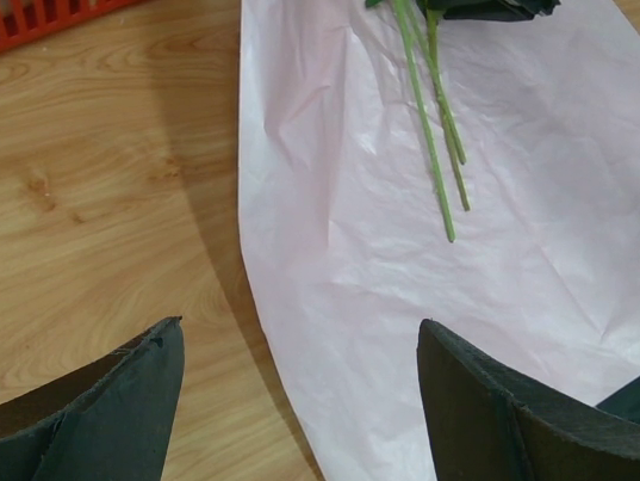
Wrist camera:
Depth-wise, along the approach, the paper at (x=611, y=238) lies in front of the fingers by 23.1 cm.
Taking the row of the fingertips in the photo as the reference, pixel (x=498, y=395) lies below it.
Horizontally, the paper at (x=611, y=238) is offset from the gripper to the right.
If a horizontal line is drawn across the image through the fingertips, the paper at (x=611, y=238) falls above it.
